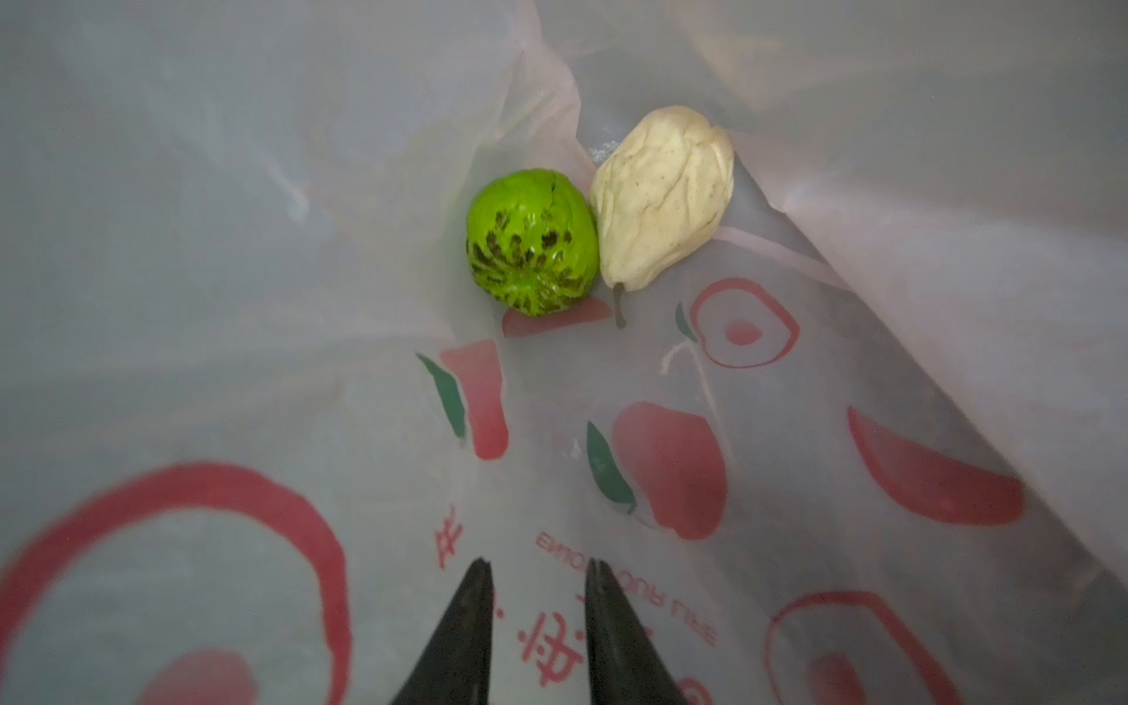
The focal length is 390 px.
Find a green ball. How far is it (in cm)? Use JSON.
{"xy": [530, 242], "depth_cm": 19.2}
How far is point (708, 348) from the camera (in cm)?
20.1
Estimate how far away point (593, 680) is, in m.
0.084
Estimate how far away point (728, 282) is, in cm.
21.3
